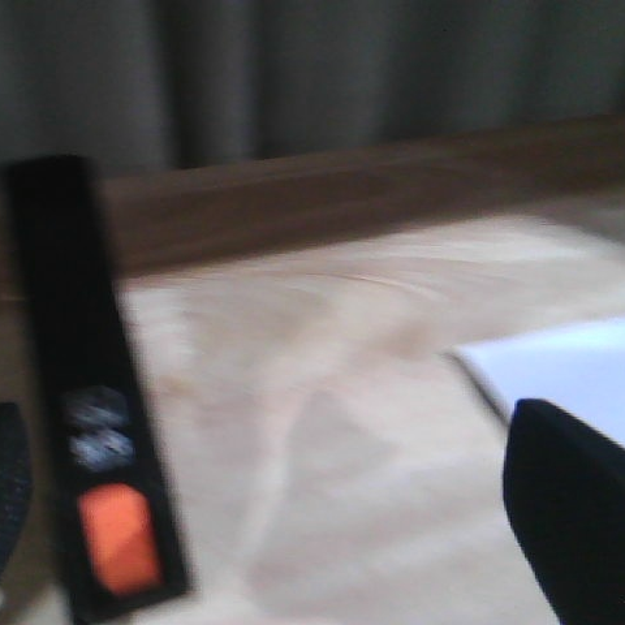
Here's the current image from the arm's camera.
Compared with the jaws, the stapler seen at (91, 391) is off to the left.
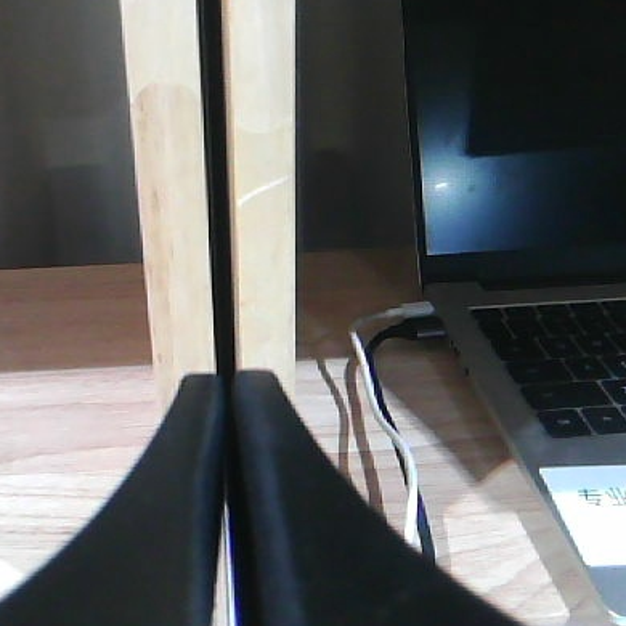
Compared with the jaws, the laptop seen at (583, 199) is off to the right.
